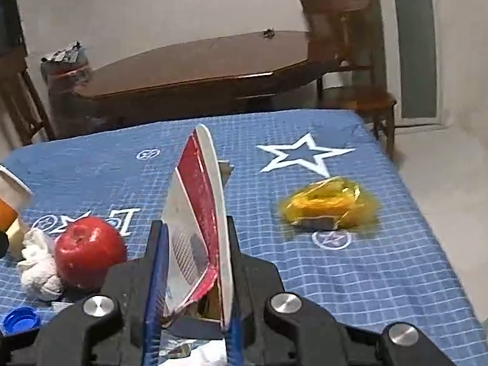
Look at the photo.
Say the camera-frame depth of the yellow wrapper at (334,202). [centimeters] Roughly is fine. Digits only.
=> 38
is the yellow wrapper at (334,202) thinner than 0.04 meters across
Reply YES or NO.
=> NO
